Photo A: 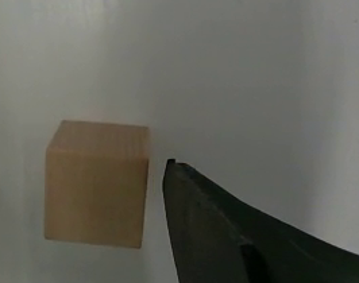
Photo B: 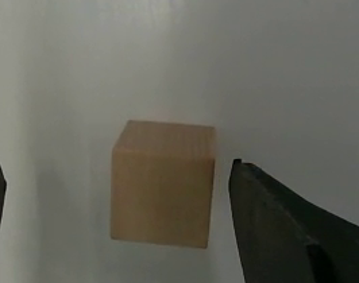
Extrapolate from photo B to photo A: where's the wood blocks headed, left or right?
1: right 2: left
2
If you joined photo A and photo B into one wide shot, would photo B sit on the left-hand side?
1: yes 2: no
1
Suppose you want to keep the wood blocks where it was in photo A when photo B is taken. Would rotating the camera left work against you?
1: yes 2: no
1
